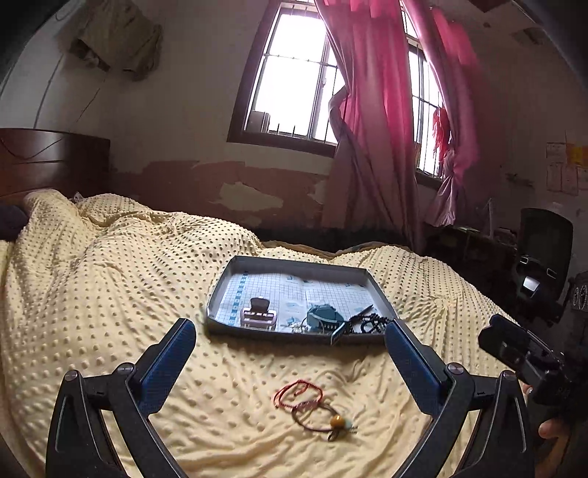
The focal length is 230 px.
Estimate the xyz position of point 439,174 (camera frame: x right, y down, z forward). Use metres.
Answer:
(1.119, -0.614, 1.356)

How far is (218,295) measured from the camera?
0.424 meters

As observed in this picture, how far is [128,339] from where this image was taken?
0.741ft

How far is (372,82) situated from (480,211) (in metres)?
1.251

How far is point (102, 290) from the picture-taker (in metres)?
0.279

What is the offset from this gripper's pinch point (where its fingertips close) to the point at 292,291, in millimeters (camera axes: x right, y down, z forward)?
(4, 42, 362)

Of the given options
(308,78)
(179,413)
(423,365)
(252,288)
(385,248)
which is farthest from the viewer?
(308,78)

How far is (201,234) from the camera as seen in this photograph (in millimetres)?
599

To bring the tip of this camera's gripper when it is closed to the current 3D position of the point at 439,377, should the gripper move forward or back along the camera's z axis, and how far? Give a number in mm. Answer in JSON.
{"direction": "back", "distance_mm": 71}

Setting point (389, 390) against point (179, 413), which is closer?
point (179, 413)

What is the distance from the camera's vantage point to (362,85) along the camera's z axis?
1058mm

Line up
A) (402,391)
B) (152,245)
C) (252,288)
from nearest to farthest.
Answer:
(402,391)
(252,288)
(152,245)

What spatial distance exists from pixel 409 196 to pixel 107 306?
1.405 meters

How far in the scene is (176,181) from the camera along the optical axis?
121.1 cm

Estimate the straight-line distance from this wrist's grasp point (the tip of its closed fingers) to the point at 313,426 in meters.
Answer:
0.169

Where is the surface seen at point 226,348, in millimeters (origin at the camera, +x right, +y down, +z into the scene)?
(-95, 136, 307)

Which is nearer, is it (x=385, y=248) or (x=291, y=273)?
(x=291, y=273)

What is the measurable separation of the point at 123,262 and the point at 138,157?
3.843ft

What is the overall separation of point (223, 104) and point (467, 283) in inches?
59.72

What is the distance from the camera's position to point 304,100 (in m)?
1.239

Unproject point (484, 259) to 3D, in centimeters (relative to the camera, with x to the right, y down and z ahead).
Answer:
(125.8, 1.7, 106.8)

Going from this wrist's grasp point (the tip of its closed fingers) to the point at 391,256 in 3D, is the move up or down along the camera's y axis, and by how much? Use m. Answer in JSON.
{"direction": "up", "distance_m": 0.035}

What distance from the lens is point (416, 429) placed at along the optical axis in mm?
177

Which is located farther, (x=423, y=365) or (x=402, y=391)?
(x=402, y=391)

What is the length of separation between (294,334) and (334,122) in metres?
1.299

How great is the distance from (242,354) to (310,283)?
27.1 centimetres

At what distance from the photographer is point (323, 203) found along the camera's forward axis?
1.316 metres
